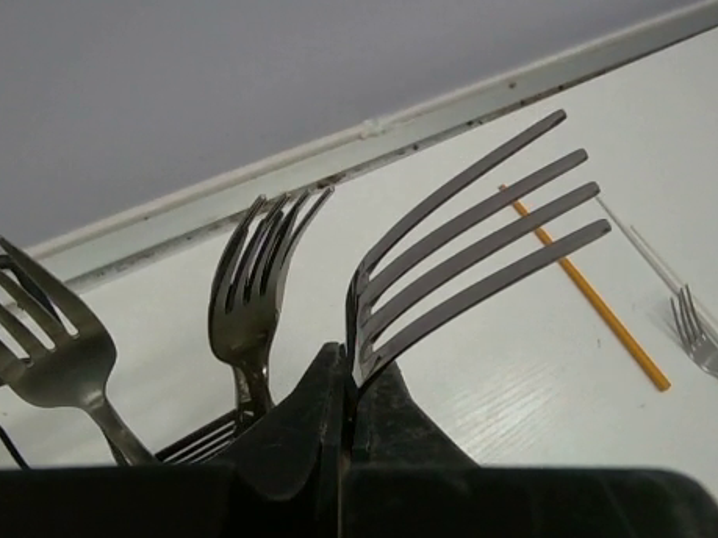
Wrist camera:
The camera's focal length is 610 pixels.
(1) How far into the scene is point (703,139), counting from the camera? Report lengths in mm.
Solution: It's roughly 532 millimeters from the lens.
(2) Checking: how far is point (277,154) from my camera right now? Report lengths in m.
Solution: Its depth is about 0.456 meters.
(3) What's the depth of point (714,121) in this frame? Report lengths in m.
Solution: Somewhere near 0.545 meters.
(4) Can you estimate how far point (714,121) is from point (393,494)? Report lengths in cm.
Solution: It's about 62.3 centimeters.
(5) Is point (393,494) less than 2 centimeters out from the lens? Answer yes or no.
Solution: no
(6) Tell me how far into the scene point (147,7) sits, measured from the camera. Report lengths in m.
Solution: It's roughly 0.294 meters from the lens.
